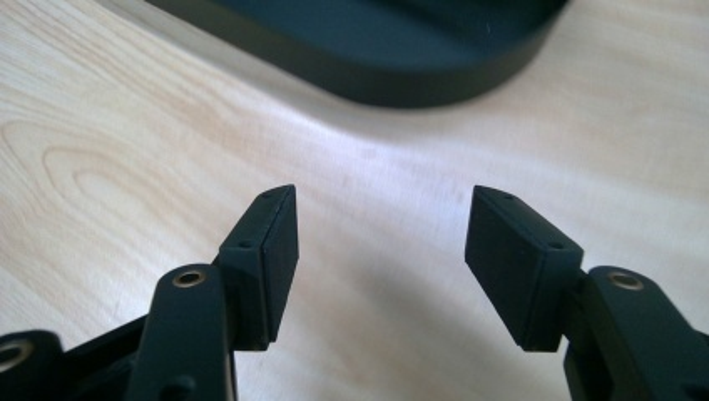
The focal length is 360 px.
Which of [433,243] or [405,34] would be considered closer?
[433,243]

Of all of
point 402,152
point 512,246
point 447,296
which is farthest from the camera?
point 402,152

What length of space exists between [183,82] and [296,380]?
14.5cm

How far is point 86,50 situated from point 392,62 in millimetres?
159

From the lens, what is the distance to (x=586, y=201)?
146 mm

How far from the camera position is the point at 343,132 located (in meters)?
0.163

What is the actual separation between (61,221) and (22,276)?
0.082 ft

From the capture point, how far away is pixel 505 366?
127 millimetres

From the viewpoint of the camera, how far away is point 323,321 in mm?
135

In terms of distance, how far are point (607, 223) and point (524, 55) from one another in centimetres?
7.6

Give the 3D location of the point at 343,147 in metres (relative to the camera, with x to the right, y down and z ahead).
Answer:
(-0.004, -0.023, 0.160)

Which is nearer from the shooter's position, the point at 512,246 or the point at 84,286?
the point at 512,246

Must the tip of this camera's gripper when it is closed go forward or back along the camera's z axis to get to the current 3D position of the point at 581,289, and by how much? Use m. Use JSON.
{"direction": "back", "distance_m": 0.041}

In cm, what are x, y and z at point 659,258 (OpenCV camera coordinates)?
(11.7, 2.2, 13.7)

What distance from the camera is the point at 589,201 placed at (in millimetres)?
146

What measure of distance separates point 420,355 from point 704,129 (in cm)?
15.5

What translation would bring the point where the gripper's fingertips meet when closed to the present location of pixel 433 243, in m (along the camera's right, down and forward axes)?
(0.023, 0.010, 0.031)

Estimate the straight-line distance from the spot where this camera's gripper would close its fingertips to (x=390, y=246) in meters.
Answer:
0.034

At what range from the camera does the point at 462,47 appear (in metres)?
0.174

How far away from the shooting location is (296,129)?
0.540 feet

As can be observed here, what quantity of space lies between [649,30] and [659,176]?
3.07 inches

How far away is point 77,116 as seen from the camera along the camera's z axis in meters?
0.174

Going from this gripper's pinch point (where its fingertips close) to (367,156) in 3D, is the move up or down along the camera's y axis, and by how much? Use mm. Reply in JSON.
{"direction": "up", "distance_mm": 26}

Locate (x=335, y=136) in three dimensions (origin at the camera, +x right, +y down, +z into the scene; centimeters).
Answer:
(-0.8, -2.9, 16.2)

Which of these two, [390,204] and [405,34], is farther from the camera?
[405,34]

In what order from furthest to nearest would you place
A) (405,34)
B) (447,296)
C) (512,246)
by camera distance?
1. (405,34)
2. (447,296)
3. (512,246)

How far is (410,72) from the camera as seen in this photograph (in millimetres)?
140
